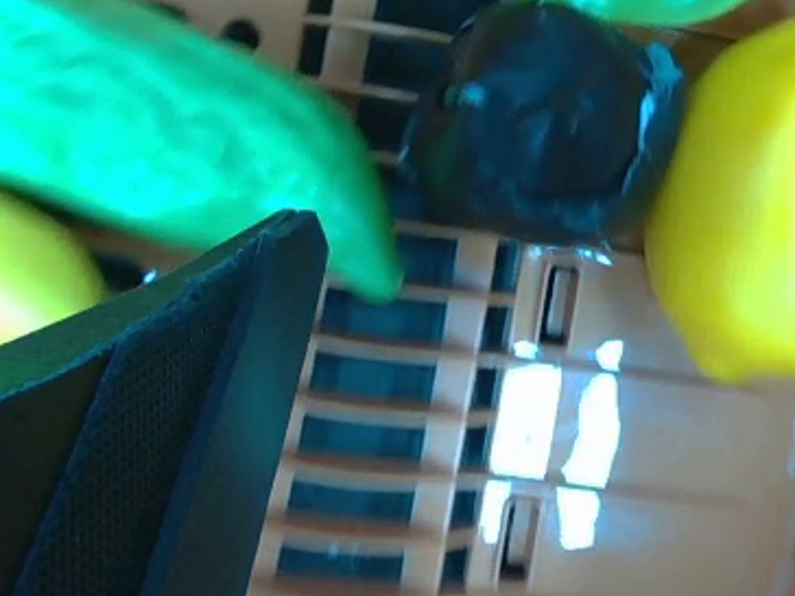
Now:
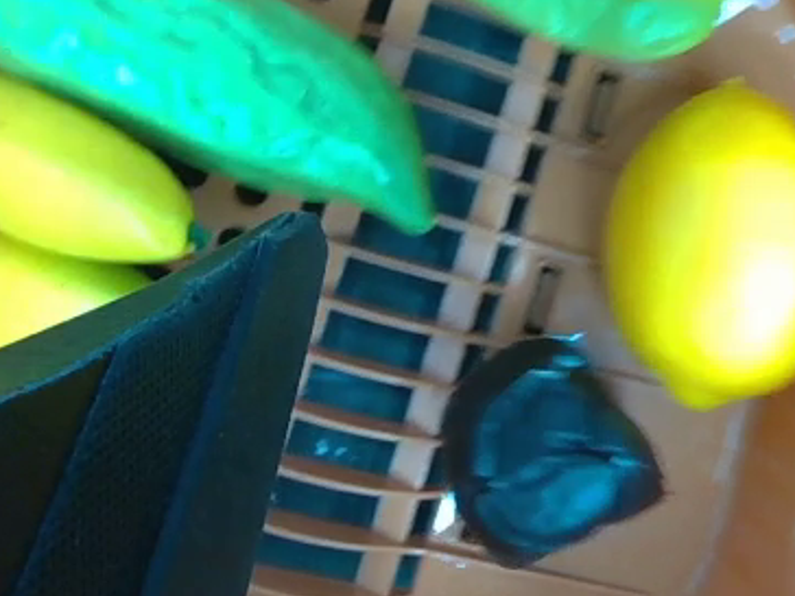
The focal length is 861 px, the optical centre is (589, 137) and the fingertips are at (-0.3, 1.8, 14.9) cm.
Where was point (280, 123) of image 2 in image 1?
[202, 183]
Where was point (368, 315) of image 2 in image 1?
[359, 355]
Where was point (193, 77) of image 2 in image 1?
[93, 137]
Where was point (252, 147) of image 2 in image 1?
[172, 212]
